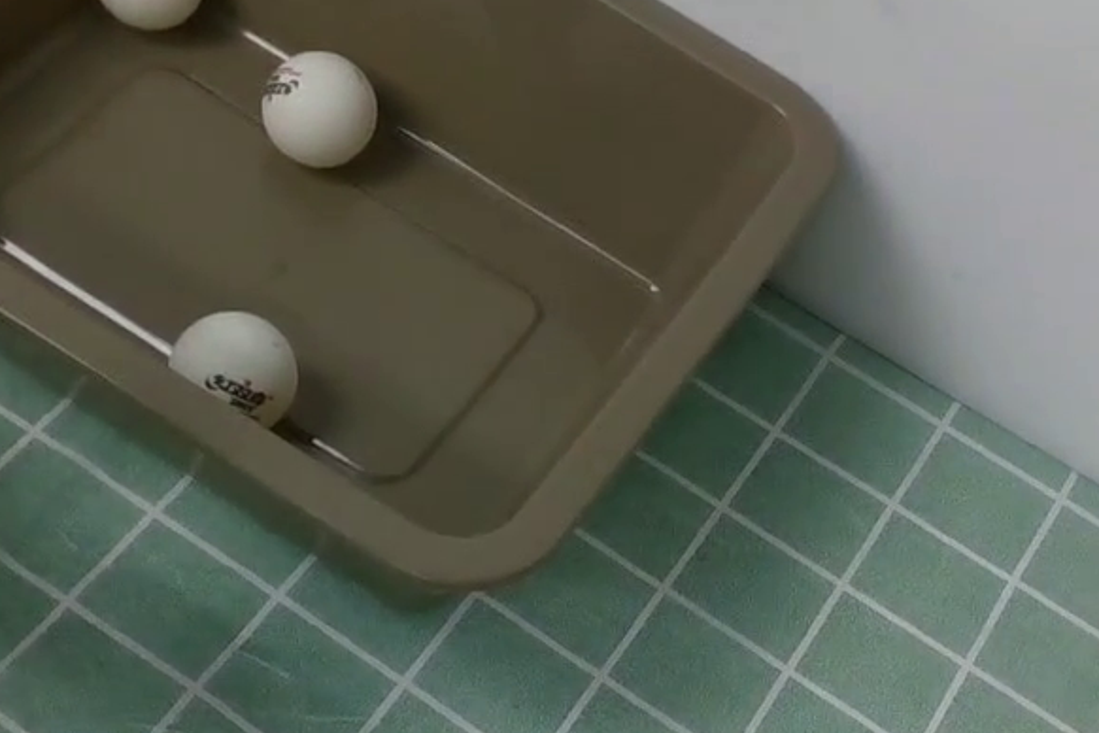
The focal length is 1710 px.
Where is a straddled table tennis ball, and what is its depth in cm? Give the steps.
Pixel: (316, 95)
Edges: (319, 51), (319, 167)
Size in the image = 167 - 51 = 116 px
Actual size ≈ 4.0 cm
Distance = focal length · actual size / size in the image = 1710 · 4.0 / 116 = 59.0 cm
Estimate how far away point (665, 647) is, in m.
0.548
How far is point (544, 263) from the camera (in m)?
0.619
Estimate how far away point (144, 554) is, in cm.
52.8
